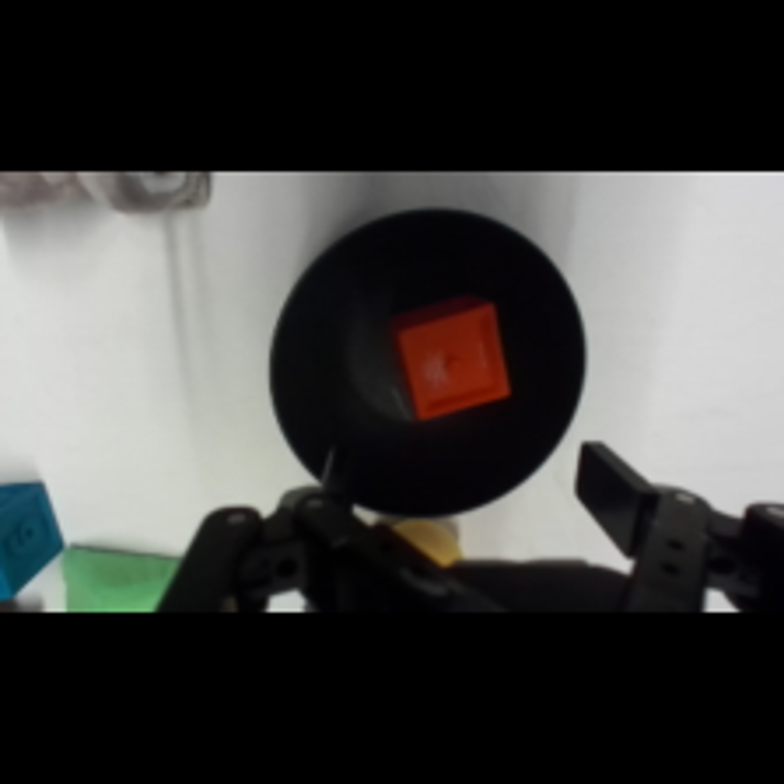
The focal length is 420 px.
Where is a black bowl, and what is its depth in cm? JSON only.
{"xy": [337, 383], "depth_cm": 28.0}
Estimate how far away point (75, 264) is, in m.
0.259
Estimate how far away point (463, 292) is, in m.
0.271
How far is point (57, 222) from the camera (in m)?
0.252
